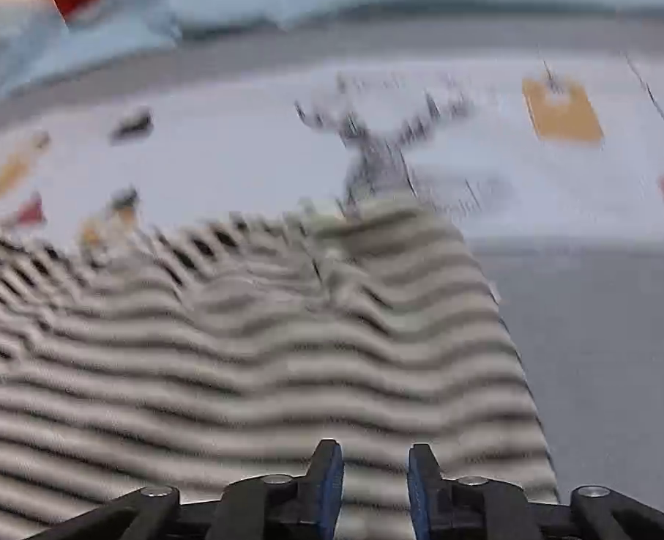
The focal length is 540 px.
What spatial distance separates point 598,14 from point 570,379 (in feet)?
1.946

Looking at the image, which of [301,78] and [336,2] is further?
[336,2]

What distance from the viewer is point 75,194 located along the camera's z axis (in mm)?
528

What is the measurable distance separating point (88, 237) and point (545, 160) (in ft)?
1.293

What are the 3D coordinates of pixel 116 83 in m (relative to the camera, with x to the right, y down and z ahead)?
(-0.328, -0.286, 0.758)

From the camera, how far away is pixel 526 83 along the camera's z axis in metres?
0.501

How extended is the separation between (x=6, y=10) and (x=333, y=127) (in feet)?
2.794

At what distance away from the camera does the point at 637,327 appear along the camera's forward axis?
0.908 feet

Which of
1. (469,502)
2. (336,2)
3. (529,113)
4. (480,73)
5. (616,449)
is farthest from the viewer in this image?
(336,2)

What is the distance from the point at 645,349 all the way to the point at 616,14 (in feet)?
1.885

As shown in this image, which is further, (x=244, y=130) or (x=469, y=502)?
(x=244, y=130)

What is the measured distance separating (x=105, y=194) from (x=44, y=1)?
2.341ft

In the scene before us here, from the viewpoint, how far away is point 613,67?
0.507 metres

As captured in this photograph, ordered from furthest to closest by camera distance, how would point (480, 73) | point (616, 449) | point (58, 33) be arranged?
point (58, 33), point (480, 73), point (616, 449)

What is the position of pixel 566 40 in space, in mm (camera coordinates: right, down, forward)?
(268, -278, 568)

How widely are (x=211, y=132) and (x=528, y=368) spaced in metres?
0.406

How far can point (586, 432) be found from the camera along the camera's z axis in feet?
0.788

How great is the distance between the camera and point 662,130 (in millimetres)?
410

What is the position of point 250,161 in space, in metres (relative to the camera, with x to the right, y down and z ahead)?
(-0.074, -0.098, 0.487)

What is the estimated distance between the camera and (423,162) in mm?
431

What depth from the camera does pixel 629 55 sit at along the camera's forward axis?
0.525 m

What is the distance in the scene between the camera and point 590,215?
350 mm

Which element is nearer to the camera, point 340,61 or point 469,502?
point 469,502
